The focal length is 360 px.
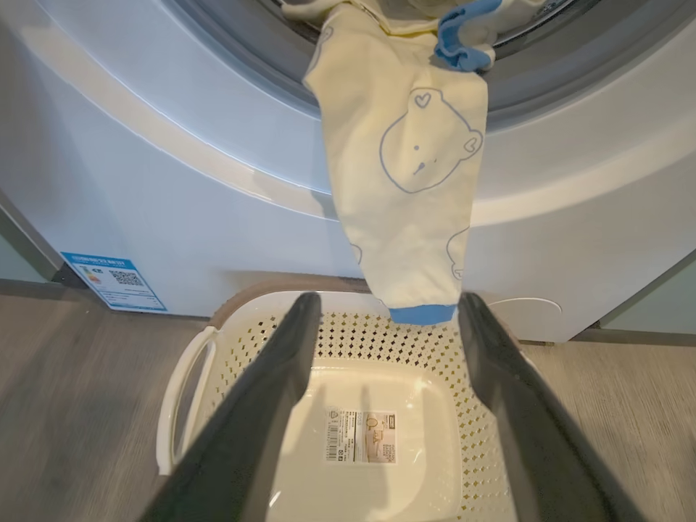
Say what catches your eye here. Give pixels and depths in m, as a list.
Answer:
- hanging clothes (404,180): 0.231 m

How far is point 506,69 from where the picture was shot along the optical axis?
0.206 m

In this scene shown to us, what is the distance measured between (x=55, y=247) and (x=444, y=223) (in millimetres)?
359

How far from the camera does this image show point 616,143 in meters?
0.220

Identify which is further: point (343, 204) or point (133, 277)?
point (133, 277)

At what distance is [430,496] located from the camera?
14.62 inches

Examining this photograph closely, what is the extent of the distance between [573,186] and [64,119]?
0.346m

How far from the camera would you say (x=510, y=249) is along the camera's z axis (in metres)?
0.298

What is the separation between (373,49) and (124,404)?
453 mm

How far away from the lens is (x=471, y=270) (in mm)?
329

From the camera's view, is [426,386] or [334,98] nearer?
[334,98]

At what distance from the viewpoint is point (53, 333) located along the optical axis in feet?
1.547

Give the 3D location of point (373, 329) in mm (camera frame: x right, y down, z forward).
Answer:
(29, 77, 396)

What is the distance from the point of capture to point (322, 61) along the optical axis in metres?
0.186

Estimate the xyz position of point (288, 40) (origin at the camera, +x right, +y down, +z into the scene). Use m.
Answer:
(-0.034, -0.126, 0.203)

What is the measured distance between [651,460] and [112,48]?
678mm

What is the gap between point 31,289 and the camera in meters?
0.498

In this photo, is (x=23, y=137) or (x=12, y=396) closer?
(x=23, y=137)
